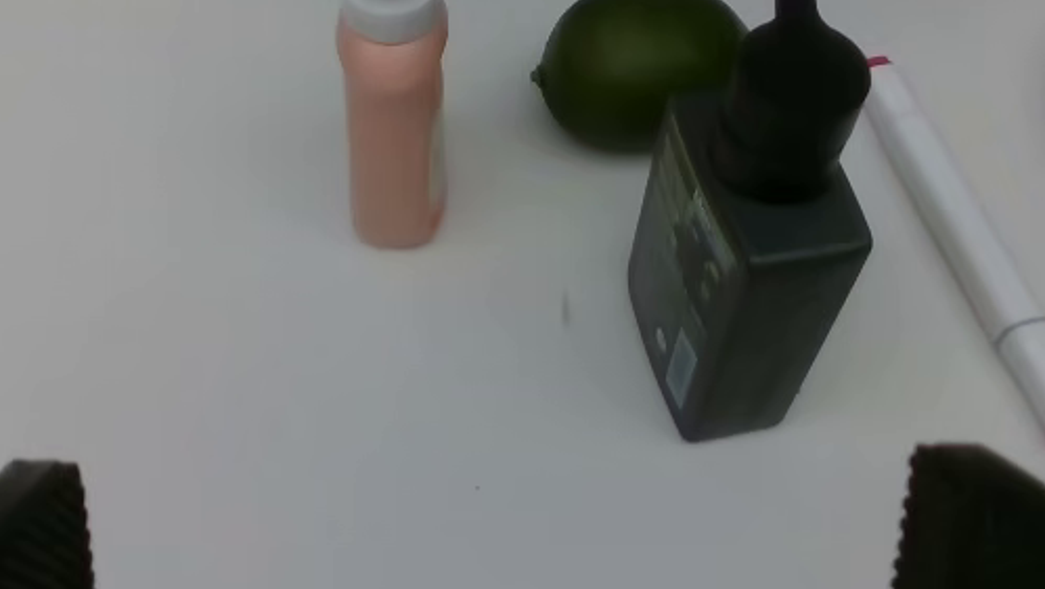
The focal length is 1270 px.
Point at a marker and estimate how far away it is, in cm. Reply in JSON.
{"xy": [1014, 321], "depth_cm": 41.1}
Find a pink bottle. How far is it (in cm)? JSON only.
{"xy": [394, 17], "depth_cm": 35.1}
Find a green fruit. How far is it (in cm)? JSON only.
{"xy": [637, 45], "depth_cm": 43.2}
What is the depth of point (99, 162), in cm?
45.9
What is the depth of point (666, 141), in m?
0.35
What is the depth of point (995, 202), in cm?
45.4
